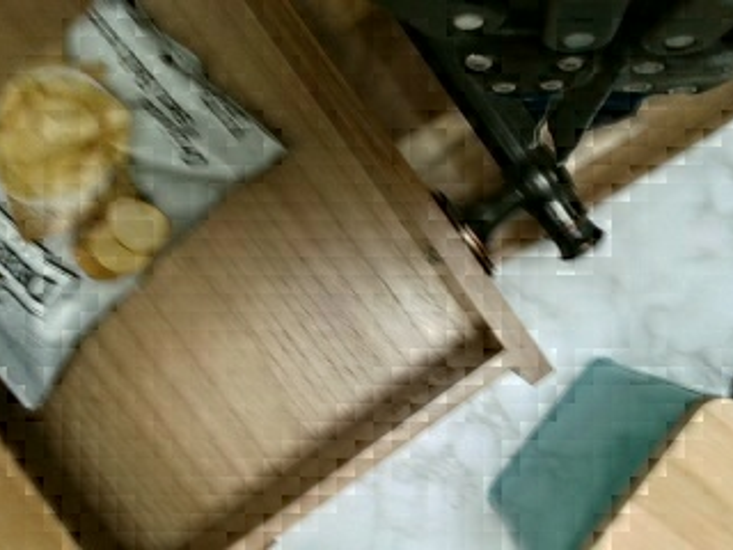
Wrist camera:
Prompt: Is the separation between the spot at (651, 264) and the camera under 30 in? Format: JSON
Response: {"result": true}

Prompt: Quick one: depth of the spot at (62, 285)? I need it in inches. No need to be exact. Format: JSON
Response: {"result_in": 14}

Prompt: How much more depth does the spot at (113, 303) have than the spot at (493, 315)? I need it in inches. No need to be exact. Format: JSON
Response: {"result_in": 3}

